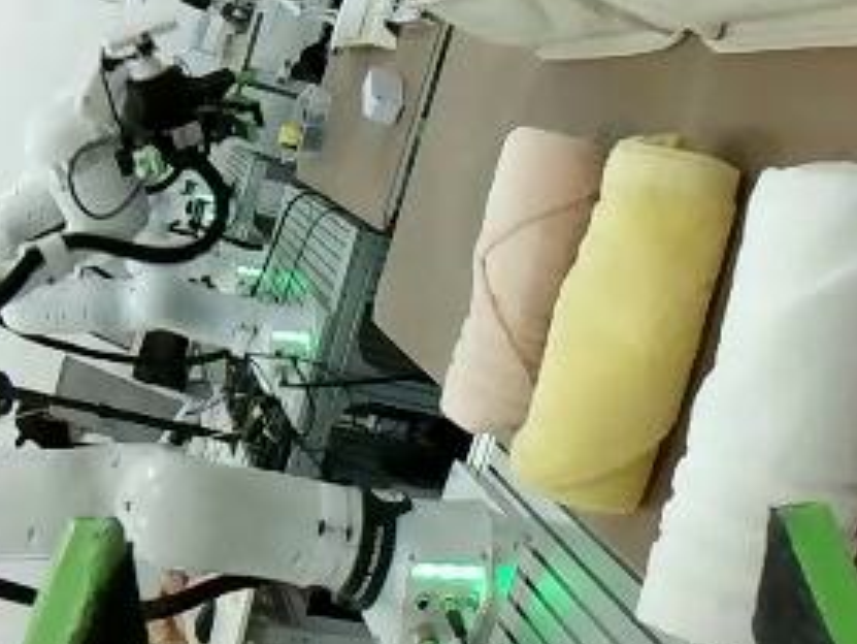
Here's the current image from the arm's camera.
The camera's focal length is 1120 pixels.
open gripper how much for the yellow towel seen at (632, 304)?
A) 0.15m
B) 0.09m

B)

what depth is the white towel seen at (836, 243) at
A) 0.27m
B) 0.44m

B)

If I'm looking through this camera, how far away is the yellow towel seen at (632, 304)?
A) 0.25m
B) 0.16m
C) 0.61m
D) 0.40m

C)

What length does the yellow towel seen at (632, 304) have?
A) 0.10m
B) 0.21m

B)

